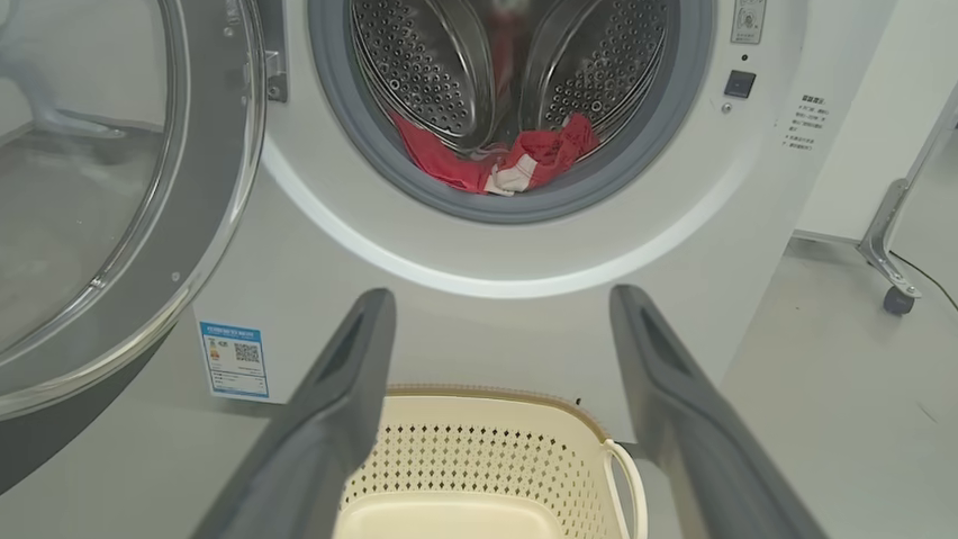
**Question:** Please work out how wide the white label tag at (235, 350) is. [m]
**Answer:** 0.065 m.

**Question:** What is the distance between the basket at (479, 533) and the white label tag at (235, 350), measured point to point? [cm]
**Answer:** 31.3 cm.

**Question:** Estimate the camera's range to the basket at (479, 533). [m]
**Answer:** 0.545 m.

